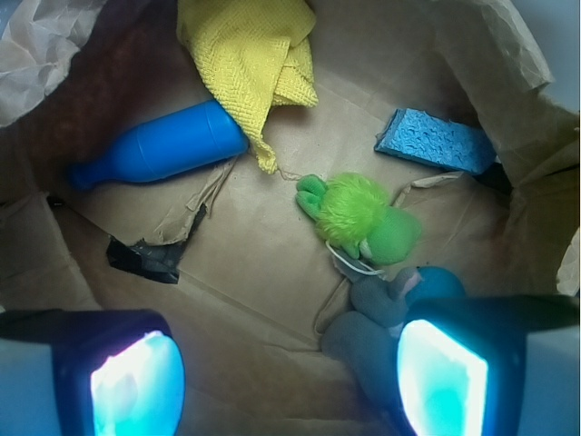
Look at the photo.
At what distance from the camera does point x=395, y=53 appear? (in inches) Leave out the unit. 6.8
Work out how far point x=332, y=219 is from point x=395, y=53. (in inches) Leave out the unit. 4.2
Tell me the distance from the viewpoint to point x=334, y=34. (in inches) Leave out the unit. 6.9
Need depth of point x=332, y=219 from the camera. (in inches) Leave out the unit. 6.6
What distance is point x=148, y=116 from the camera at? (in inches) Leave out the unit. 7.5
